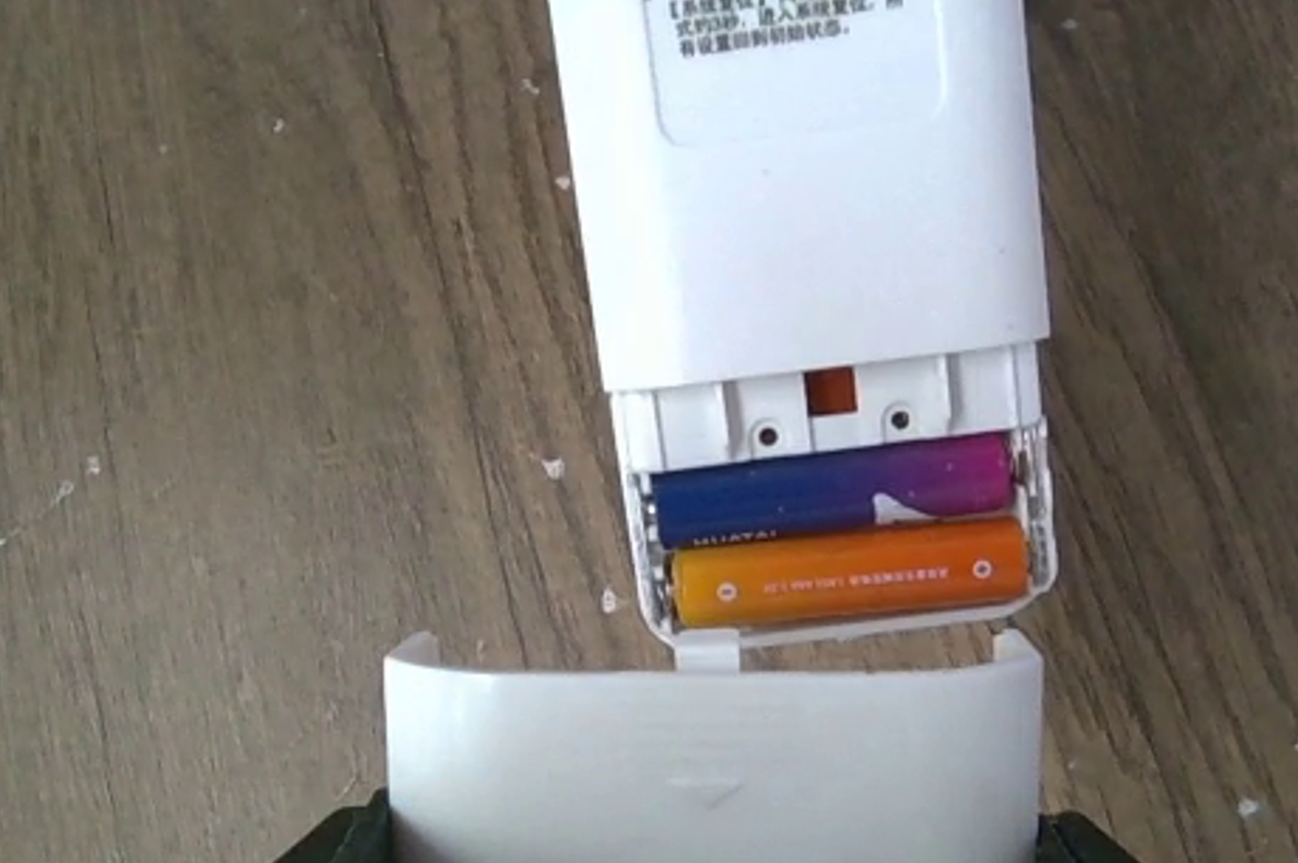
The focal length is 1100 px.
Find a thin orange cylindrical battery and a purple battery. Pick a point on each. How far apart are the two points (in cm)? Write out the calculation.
Thin orange cylindrical battery: pixel (887, 571), depth ≈ 12.8 cm
Purple battery: pixel (938, 478), depth ≈ 12.8 cm
Offset in the image plane ≈ 1.2 cm
Depth offset = 12.8 − 12.8 = 0.0 cm
Total distance = √(offset in the image plane² + depth offset²) = √(1.2² + 0.0²) = 1.2 cm
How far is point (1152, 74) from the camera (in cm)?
25.7
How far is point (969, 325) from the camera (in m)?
0.12
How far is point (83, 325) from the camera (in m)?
0.26
